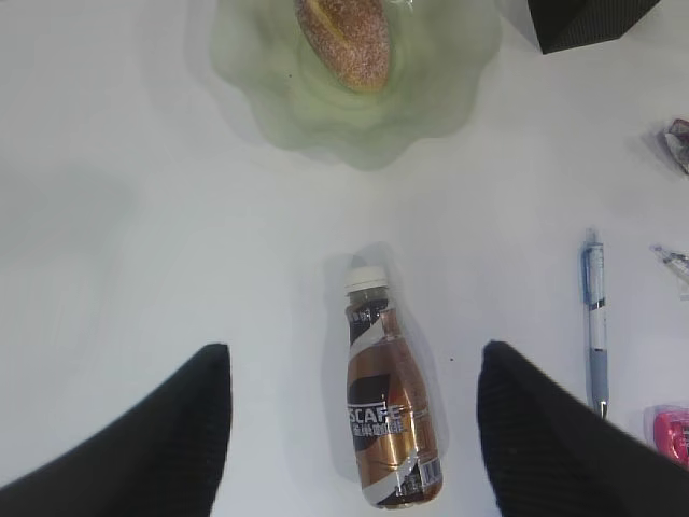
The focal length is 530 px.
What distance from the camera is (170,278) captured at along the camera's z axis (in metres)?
0.423

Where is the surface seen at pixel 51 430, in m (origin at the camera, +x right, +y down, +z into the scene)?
(-0.222, 0.143, 0.405)

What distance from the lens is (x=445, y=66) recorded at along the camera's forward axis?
0.438m

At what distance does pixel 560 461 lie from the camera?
0.081 meters

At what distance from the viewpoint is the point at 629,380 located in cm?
42.4

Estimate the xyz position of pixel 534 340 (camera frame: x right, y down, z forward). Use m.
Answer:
(0.152, 0.080, 0.425)

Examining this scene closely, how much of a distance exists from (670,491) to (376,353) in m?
0.312

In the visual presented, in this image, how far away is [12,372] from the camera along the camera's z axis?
0.410m

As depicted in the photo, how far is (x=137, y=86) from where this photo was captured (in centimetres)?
44.4

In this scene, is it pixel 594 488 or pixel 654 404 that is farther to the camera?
pixel 654 404

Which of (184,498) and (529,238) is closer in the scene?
(184,498)

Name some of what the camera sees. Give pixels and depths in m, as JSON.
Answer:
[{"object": "bottle", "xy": [388, 421], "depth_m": 0.358}]

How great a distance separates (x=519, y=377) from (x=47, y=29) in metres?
0.492

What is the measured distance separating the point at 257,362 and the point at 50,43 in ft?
1.040

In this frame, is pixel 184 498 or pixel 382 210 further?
pixel 382 210

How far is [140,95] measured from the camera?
443 millimetres

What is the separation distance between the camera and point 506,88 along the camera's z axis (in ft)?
1.493

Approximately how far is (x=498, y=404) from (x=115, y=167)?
40.4 centimetres
